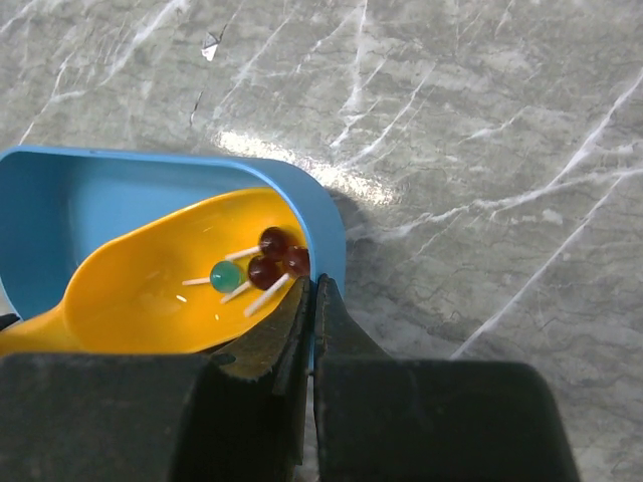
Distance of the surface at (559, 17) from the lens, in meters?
0.177 meters from the camera.
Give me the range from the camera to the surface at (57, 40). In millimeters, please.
261 millimeters.
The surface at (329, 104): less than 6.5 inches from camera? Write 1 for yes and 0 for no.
0
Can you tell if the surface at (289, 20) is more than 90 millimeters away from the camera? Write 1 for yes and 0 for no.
1
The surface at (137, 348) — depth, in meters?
Its depth is about 0.181 meters.
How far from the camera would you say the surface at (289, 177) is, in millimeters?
Its depth is about 159 millimeters.
